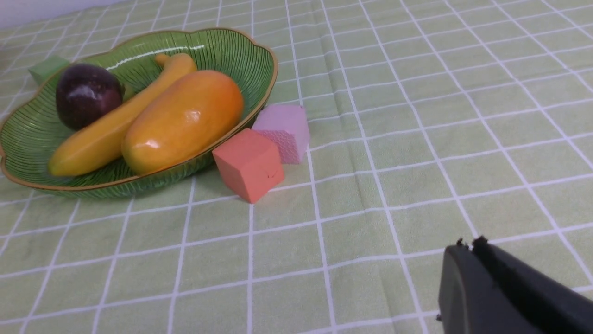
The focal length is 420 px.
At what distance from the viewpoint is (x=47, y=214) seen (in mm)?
341

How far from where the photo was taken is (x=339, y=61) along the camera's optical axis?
0.450 m

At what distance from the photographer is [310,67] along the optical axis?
0.450 meters

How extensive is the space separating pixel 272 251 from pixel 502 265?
196mm

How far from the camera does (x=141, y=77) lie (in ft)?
1.506

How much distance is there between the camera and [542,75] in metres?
0.371

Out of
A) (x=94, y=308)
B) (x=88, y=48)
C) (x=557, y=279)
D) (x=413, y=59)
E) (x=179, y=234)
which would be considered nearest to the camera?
(x=557, y=279)

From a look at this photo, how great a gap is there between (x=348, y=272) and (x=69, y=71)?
290 mm

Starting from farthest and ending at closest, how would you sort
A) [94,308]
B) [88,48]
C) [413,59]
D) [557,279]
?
[88,48] → [413,59] → [94,308] → [557,279]

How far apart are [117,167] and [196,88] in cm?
10.3

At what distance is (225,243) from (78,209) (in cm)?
13.9

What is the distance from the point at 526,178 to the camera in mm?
289

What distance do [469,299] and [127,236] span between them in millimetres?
278

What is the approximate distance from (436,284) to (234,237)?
13.5 centimetres

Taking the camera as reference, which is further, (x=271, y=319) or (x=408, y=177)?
(x=408, y=177)

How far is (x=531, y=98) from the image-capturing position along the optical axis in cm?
35.0

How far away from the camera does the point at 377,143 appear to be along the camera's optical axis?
0.340 meters

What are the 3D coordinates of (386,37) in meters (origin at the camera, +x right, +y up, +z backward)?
(0.090, 0.153, -0.471)

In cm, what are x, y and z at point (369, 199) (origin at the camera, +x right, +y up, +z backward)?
(4.6, -1.7, -29.7)

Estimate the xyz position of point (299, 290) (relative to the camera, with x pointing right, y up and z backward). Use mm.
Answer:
(-3, -69, -253)

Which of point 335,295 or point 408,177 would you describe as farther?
point 408,177

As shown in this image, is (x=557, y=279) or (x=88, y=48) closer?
(x=557, y=279)

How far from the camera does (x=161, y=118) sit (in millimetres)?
306
